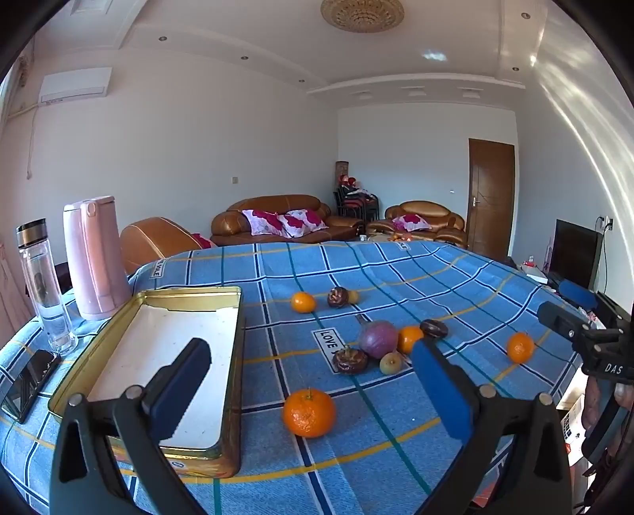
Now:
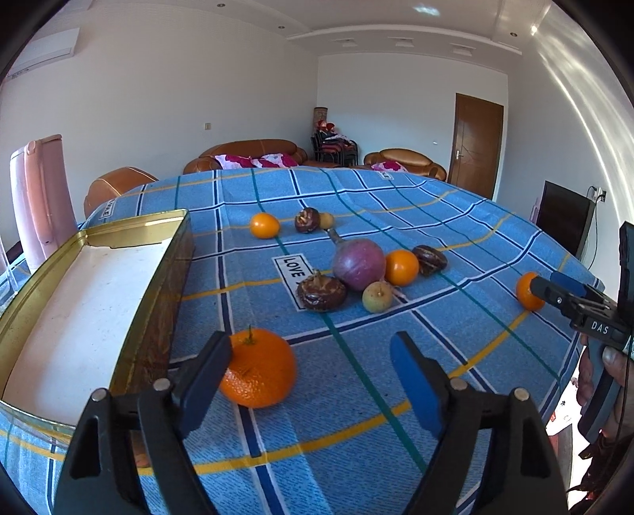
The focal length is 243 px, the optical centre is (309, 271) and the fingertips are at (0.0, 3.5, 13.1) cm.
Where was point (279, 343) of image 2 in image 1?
[325, 397]
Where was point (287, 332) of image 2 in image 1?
[327, 389]
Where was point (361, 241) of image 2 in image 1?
[380, 322]
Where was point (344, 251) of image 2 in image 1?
[367, 331]
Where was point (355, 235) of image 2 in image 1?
[377, 309]
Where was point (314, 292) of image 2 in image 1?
[346, 362]
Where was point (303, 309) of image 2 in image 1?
[337, 373]
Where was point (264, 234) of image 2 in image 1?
[303, 310]
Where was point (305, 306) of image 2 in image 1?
[339, 370]
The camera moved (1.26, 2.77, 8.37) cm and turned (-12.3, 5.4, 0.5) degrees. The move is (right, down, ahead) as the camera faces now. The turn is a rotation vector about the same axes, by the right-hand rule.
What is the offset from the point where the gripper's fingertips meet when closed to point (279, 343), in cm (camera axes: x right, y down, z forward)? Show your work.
Match in image 1: (325, 397)
Lens distortion: too large to triangulate
Estimated depth ≈ 12.6 cm
Right of the camera ≈ -1.6 cm
Down from the camera ≈ 3.9 cm
Offset = (right, down, depth) − fingertips = (-1.6, 3.9, 12.6) − (0.0, 3.5, 13.1) = (-1.6, 0.4, -0.5) cm
Would closing now pinch that exact spot? yes
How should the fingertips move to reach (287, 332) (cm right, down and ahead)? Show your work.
Match in image 1: (327, 389)
Lens distortion: too large to triangulate
Estimated depth ≈ 17.9 cm
Right of the camera = (x − centre x) × depth / focal length = (287 − 309) × 17.9 / 243 = -1.6 cm
Down from the camera = (y − centre y) × depth / focal length = (332 − 271) × 17.9 / 243 = 4.5 cm
Offset = (right, down, depth) − fingertips = (-1.6, 4.5, 17.9) − (0.0, 3.5, 13.1) = (-1.6, 1.0, 4.8) cm
Would closing now pinch that exact spot? no
